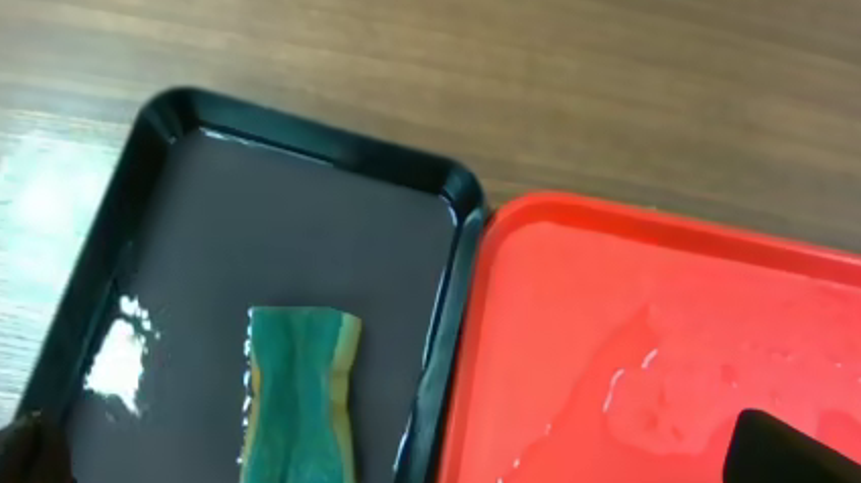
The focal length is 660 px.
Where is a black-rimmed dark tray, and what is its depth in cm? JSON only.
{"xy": [155, 315], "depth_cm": 35.1}
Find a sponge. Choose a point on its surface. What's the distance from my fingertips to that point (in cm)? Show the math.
Where the fingertips would meet: at (393, 448), depth ≈ 9.5 cm
Sponge: at (301, 400), depth ≈ 31.9 cm
Ahead = object depth − fingertip depth = 31.9 − 9.5 = 22.4 cm
Right of the fingertips ≈ -4.7 cm
Down from the fingertips ≈ 5.6 cm
Distance = √(ahead² + right² + down²) = √(22.4² + (-4.7)² + 5.6²) = 23.6 cm
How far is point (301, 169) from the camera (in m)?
0.382
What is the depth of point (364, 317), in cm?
36.0
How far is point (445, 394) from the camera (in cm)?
34.7
